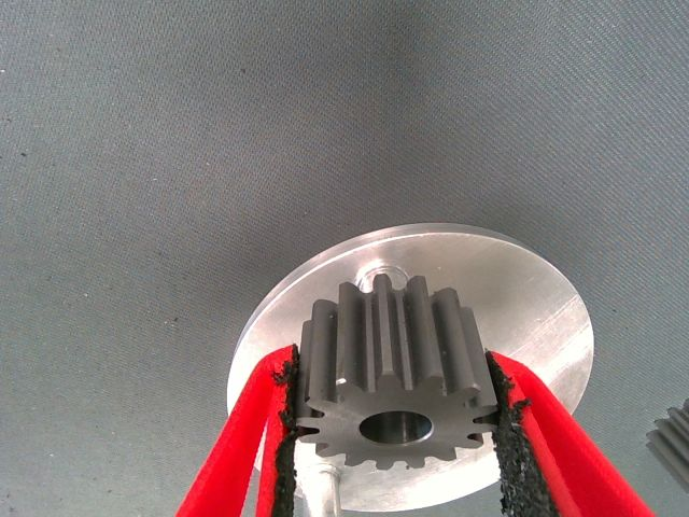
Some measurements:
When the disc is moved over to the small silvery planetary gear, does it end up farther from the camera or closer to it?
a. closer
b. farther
a
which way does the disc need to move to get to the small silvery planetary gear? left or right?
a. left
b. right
a
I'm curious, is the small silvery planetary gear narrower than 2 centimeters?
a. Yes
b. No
b
